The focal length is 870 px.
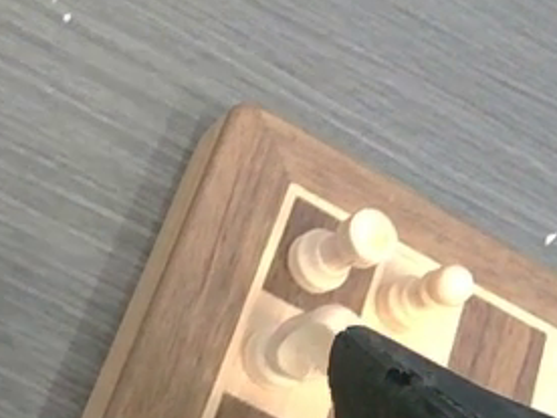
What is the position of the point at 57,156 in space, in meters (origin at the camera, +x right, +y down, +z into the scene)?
(-0.065, -0.015, 0.249)

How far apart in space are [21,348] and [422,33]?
0.19 metres

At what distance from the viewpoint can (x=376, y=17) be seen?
1.056ft

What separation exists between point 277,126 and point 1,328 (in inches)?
3.84

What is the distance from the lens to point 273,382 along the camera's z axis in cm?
22.4

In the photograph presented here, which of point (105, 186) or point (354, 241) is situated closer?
point (354, 241)

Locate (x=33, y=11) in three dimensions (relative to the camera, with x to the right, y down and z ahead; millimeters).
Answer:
(-74, -60, 259)

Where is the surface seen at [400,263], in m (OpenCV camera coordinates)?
(0.033, 0.016, 0.263)

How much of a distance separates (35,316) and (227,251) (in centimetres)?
5.5

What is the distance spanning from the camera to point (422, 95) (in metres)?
0.32

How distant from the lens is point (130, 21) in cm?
27.4

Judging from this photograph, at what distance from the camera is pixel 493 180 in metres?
0.33

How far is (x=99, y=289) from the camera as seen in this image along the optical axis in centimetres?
24.3

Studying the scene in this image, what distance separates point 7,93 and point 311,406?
0.12 metres

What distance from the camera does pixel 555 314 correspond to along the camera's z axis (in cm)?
28.4

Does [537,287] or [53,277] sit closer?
[53,277]

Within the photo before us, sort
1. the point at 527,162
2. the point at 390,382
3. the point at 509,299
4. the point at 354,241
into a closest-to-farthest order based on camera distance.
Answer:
the point at 390,382, the point at 354,241, the point at 509,299, the point at 527,162

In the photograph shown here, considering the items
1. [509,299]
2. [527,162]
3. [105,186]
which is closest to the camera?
[105,186]

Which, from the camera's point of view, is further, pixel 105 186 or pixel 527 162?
pixel 527 162

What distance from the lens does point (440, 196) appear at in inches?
12.26

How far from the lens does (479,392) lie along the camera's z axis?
11.6cm

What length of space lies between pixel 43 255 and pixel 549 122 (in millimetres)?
198

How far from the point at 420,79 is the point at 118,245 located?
0.13m
